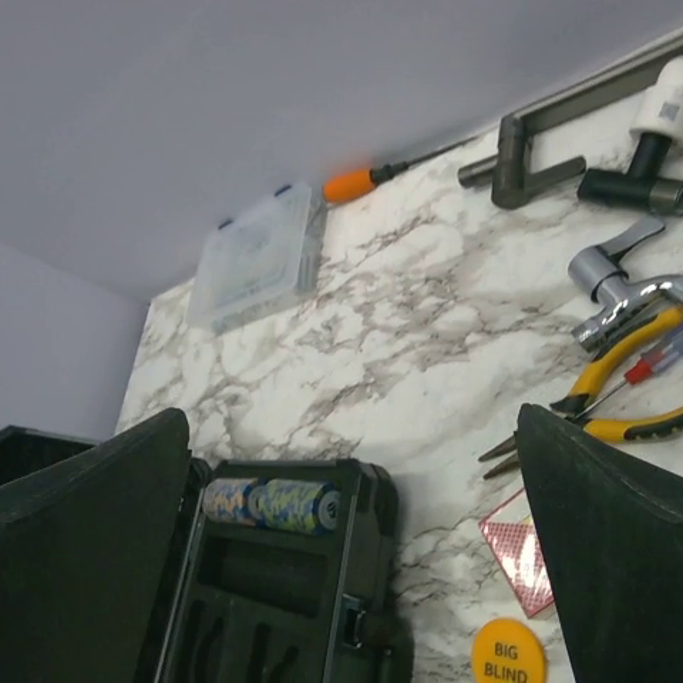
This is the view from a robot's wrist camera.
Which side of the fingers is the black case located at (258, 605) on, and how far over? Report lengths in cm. 8 cm to the left.
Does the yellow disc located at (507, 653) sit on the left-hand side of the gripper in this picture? No.
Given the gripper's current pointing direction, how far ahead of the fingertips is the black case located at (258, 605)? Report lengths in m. 0.04 m.
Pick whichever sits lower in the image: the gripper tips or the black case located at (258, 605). The black case located at (258, 605).
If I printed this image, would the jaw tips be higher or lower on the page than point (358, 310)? Lower.
